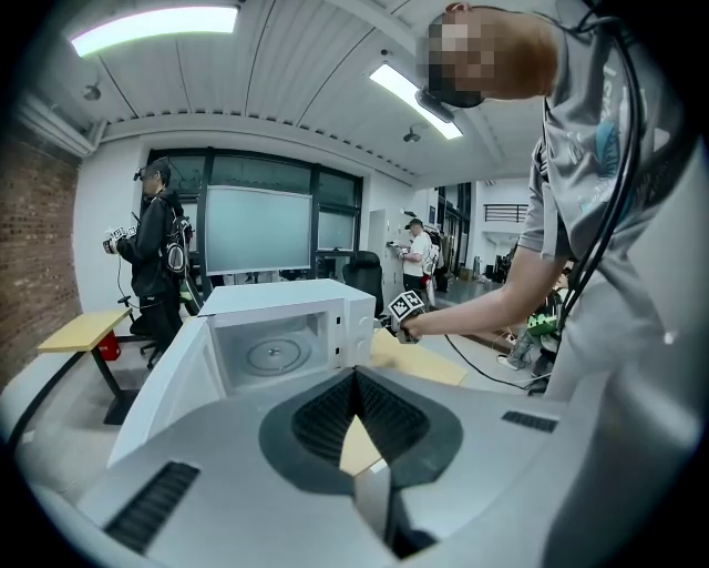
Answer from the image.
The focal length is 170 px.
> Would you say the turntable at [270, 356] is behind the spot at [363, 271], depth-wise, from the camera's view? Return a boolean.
False
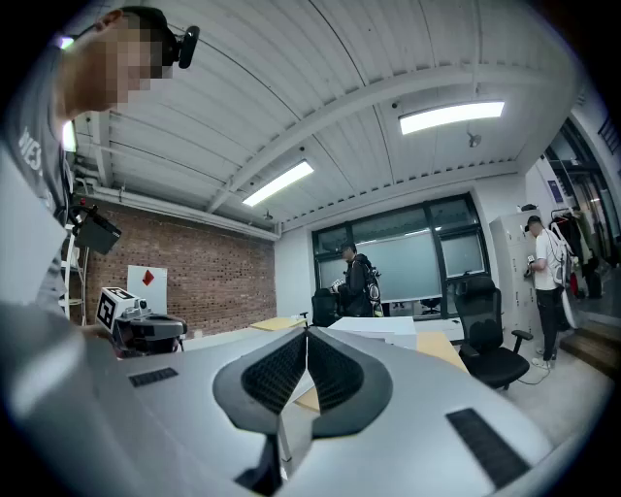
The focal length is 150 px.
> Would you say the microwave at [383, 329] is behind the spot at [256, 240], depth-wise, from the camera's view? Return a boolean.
False
